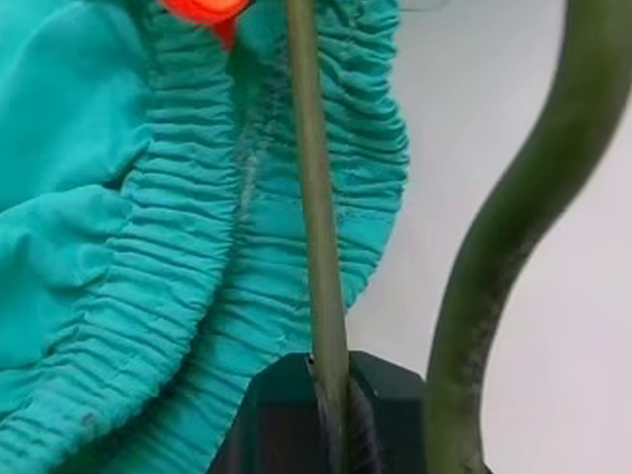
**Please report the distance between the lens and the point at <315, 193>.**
Approx. 9.1 centimetres

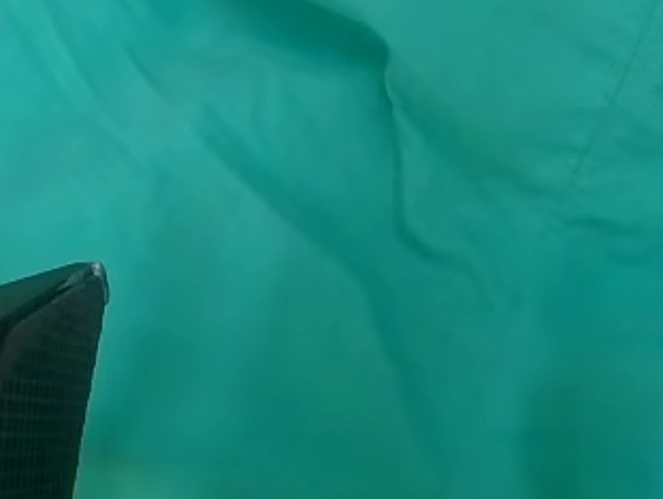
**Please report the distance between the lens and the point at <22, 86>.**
Approx. 15.7 centimetres

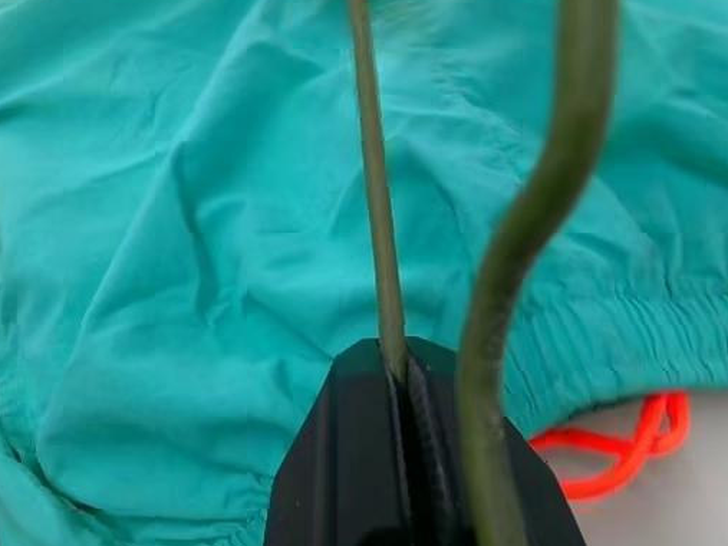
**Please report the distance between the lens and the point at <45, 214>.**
Approx. 19.4 centimetres

